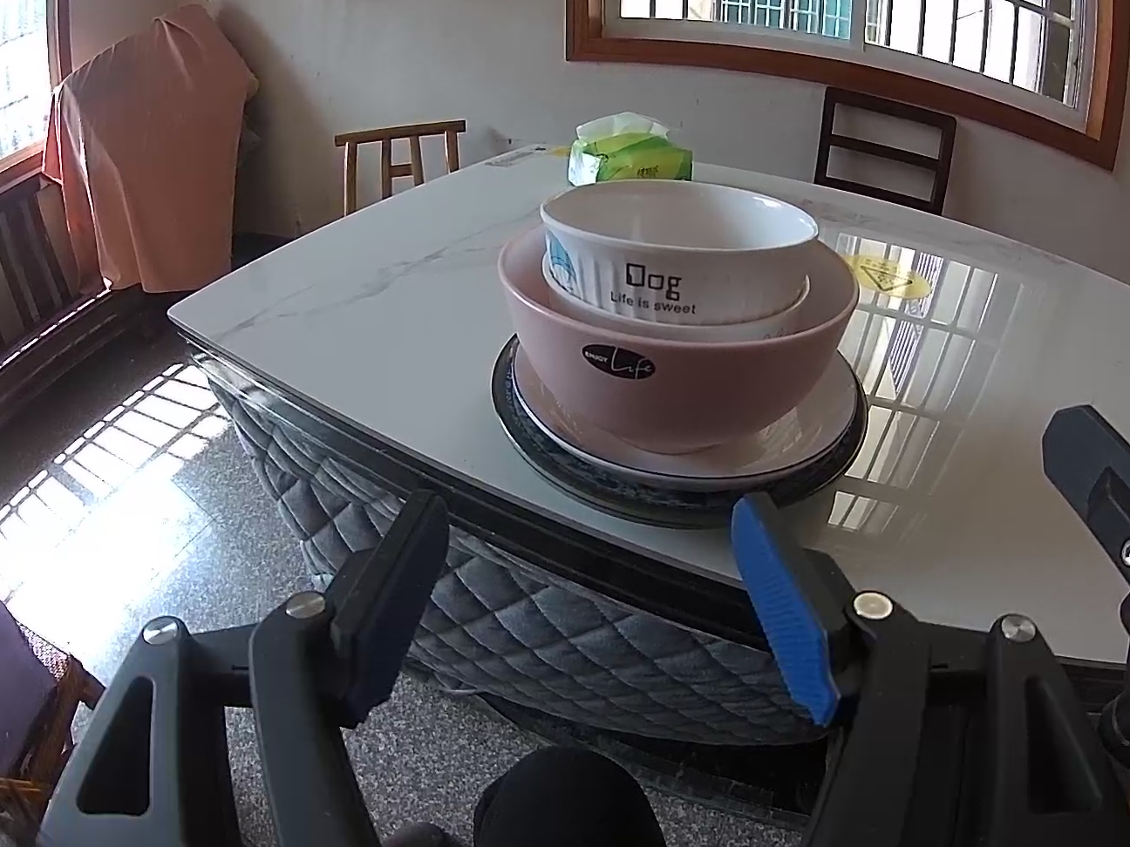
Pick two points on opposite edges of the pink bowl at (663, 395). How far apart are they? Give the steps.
True span ≈ 11.1 cm
Opposite edges: (518, 334), (833, 353)
Span in the image = √((833 - 518)² + (353 - 334)²) = 316 px
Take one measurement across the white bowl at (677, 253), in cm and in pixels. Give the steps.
True span ≈ 9.1 cm
Opposite edges: (547, 242), (807, 262)
Span in the image = √((807 - 547)² + (262 - 242)²) = 261 px
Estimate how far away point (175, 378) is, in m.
1.429
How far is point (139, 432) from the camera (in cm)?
119.4
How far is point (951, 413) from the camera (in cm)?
27.6
